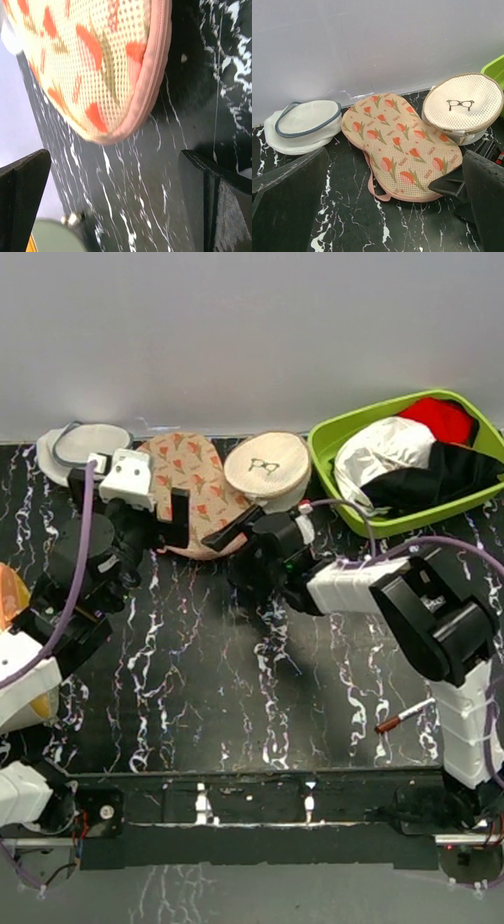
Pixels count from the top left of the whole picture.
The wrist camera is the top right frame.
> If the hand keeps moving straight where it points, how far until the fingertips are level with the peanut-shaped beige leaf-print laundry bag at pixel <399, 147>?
about 18.5 cm
